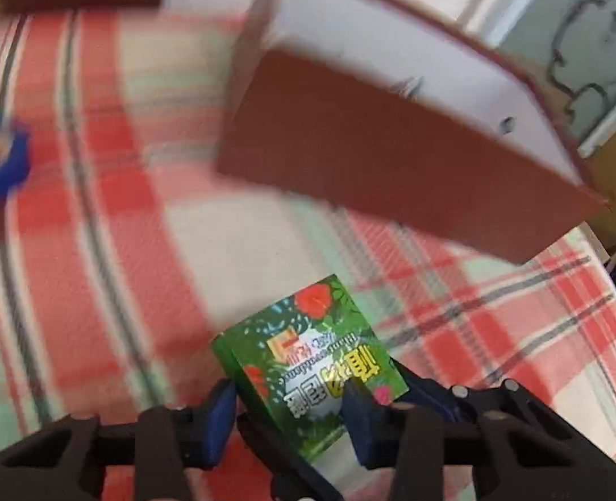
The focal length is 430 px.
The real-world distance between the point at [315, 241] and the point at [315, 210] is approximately 3 centimetres.
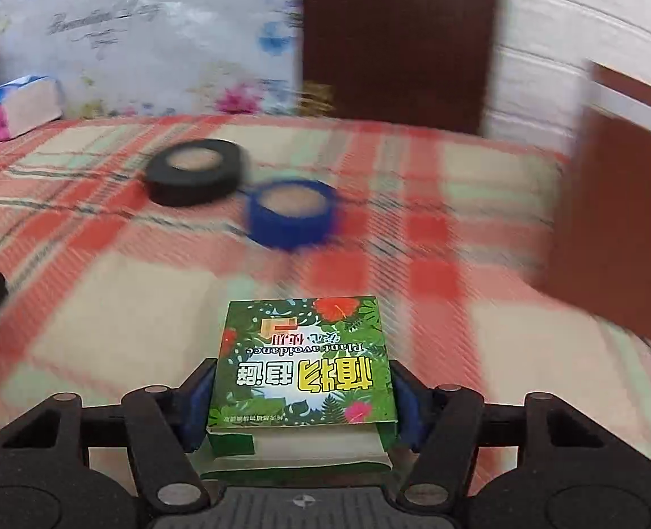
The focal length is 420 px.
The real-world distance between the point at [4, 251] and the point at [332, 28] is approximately 35 centimetres.
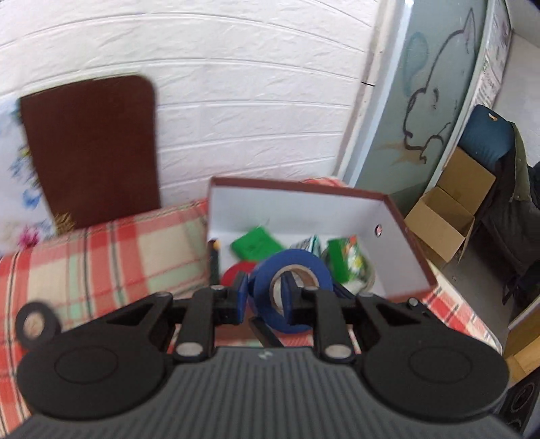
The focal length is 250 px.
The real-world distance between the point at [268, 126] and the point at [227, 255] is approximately 27 centimetres.
